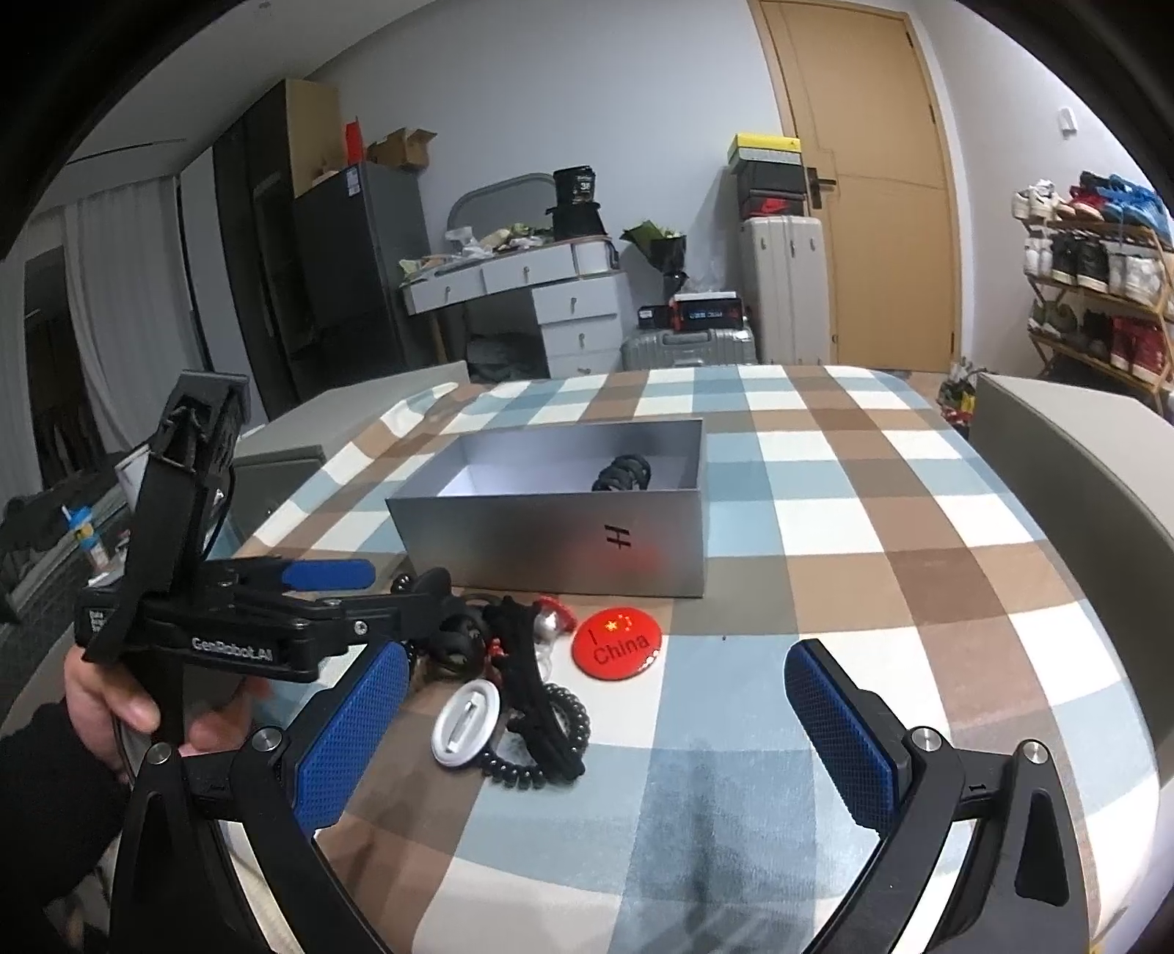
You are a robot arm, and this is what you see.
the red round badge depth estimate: 20.6 cm
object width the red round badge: 4.3 cm
